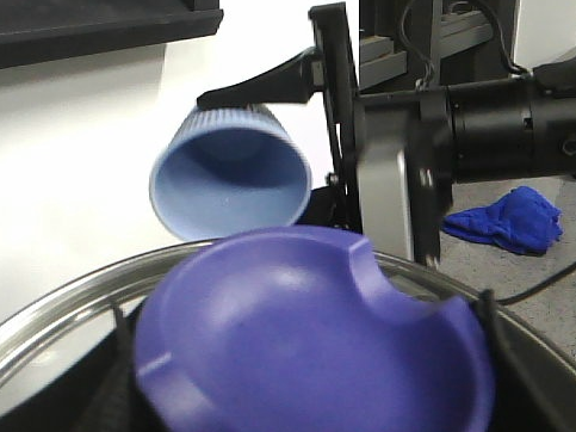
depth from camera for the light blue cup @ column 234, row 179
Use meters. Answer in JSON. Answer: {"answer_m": 0.373}
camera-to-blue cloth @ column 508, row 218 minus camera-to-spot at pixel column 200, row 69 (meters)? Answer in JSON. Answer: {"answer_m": 0.184}
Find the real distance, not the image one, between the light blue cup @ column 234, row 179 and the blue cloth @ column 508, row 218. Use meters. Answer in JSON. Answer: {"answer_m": 0.557}
